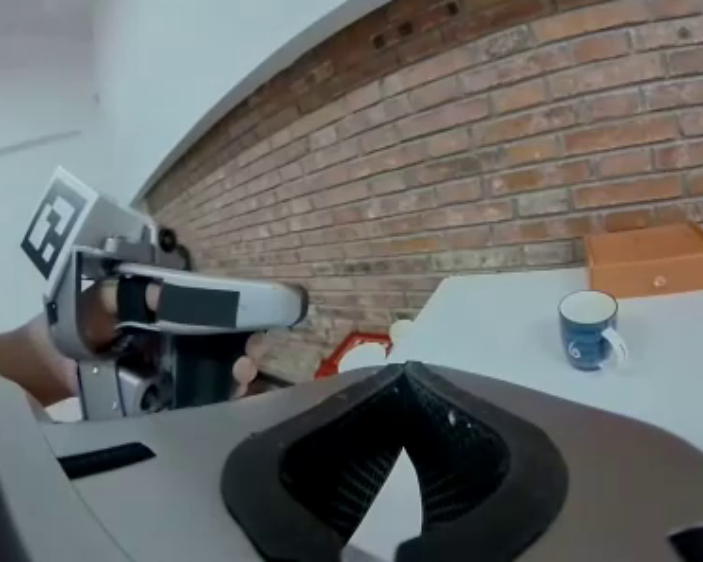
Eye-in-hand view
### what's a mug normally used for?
It's used for drinking hot drinks like coffee or tea.

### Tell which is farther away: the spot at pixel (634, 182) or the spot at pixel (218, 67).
spot at pixel (218, 67)

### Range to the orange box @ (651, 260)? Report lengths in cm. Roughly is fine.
32

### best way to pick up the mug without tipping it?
Grip the handle, keep it upright

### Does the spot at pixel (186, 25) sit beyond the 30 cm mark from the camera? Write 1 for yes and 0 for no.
1

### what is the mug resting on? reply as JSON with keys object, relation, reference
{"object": "mug", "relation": "on", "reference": "white table"}

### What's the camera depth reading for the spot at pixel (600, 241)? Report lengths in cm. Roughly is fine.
44

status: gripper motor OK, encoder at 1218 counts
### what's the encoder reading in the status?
1218 counts

